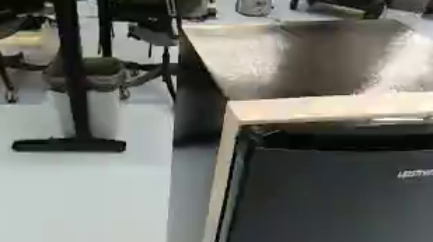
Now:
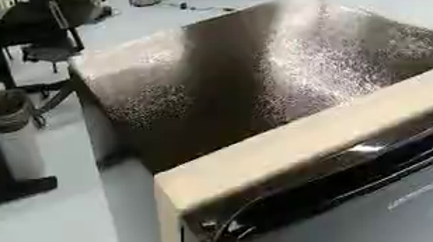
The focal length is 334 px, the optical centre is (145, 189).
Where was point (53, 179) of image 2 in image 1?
[123, 144]
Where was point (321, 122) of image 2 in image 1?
[369, 99]
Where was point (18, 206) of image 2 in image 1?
[88, 157]
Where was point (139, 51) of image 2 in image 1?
[240, 30]
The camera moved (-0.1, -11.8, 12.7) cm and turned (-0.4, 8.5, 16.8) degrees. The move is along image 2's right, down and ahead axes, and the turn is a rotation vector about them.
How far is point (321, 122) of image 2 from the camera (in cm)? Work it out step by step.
Match in image 1: (369, 99)
Lens distortion: small
Corrected for the turn = (369, 99) rotated by (0.4, -8.5, -16.8) degrees = (272, 54)
Shift in y = 54 - 122 = -68 px
Pixels from centre = 54 - 189 = -135 px
Depth = (focal length * move down - pixels from centre * move ahead) / shift = (334 * (-11.8) - (-135) * 12.7) / (-68) = (-3941.2 - (-1714.5)) / (-68) = -2226.7 / (-68) = 32.7 cm
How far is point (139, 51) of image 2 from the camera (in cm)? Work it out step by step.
Match in image 1: (240, 30)
Lens distortion: small
Corrected for the turn = (240, 30) rotated by (0.4, -8.5, -16.8) degrees = (140, 17)
Shift in y = 17 - 51 = -34 px
Pixels from centre = 17 - 189 = -172 px
Depth = (focal length * move down - pixels from centre * move ahead) / shift = (334 * (-11.8) - (-172) * 12.7) / (-34) = (-3941.2 - (-2184.4)) / (-34) = -1756.8 / (-34) = 51.7 cm
